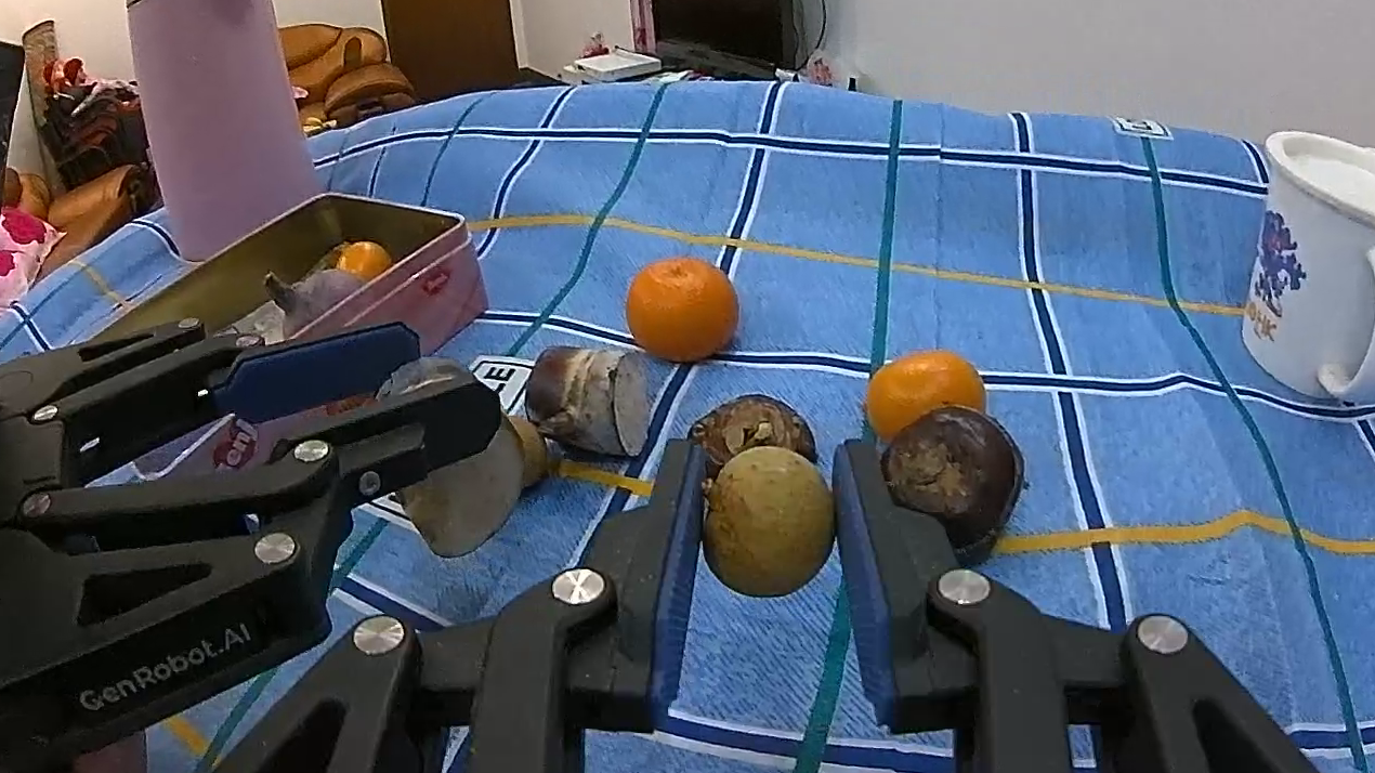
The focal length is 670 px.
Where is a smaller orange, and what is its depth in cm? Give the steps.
Pixel: (914, 384)
Opposite edges: (865, 406), (978, 372)
Apparent size = √((978 − 865)² + (406 − 372)²) = 118 px
Physical size ≈ 3.9 cm
Distance = focal length × physical size / apparent size = 670 × 3.9 / 118 = 22.1 cm
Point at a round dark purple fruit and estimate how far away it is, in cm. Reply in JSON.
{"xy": [956, 468], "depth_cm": 17.8}
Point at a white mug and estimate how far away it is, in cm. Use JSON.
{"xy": [1328, 267], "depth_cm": 19.5}
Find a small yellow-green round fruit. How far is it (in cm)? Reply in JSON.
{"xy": [769, 501], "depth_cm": 10.8}
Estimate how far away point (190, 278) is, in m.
0.266
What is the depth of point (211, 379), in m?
0.120
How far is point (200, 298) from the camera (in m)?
0.275
